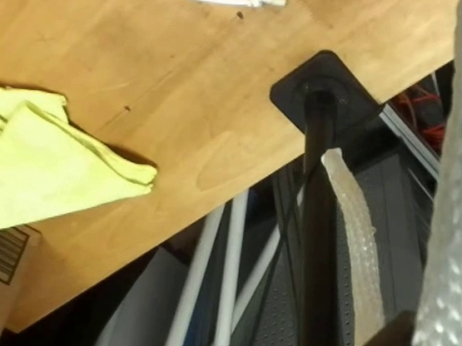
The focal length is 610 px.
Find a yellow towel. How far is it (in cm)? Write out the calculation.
Location: (20, 170)
Edges: (11, 89), (40, 220)
Span in pixels = sqrt((40 - 11)^2 + (220 - 89)^2) = 134 px
Actual span ≈ 13.4 cm
Distance from the camera = focal length * actual span / span in pixels = 610 * 13.4 / 134 = 61.0 cm
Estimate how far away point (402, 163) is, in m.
1.588
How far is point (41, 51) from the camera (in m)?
0.557
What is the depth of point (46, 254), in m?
0.779
